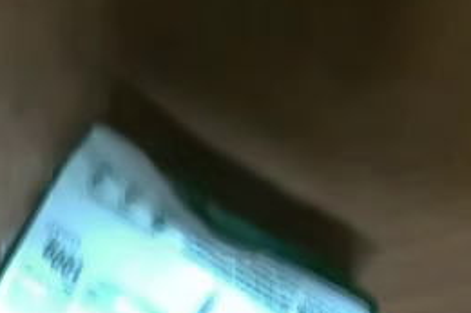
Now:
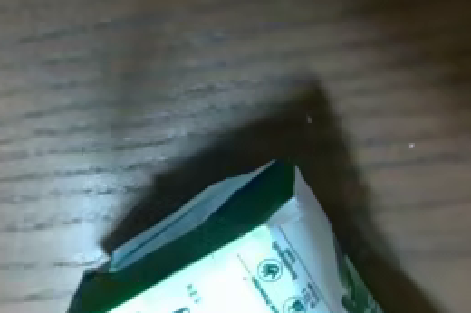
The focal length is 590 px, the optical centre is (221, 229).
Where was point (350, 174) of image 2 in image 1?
hidden
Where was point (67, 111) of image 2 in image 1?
hidden
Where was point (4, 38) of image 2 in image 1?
out of view
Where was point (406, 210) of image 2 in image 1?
out of view
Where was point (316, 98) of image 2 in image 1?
hidden
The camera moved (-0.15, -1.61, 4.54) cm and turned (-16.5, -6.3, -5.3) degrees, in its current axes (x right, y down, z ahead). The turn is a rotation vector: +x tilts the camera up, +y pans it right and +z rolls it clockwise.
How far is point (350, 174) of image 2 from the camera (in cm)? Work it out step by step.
Same point in image 1: hidden, so can't triangulate
Depth ~ 12.5 cm
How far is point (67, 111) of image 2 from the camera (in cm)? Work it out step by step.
Same point in image 1: hidden, so can't triangulate
Depth ~ 12.5 cm
